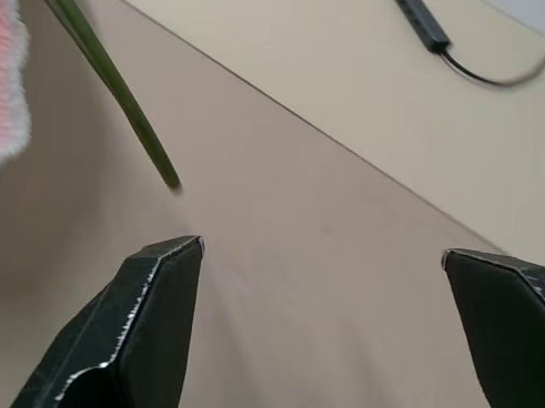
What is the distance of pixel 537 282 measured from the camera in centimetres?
6.9

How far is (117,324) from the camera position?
62 mm

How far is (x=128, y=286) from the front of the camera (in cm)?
6.9

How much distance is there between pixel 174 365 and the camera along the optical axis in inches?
2.96

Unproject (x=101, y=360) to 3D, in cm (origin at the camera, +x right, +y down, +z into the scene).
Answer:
(-2.2, 2.0, 5.6)

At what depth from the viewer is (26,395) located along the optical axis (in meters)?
0.055

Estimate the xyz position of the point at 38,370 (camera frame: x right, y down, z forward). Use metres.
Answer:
(-0.030, 0.022, 0.057)

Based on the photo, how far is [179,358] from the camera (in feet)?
0.255

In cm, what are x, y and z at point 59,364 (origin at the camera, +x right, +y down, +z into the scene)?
(-2.8, 2.1, 5.7)

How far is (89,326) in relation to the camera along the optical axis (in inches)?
2.43

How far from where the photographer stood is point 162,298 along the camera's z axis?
7.1cm

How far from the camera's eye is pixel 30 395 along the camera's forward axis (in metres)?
0.055
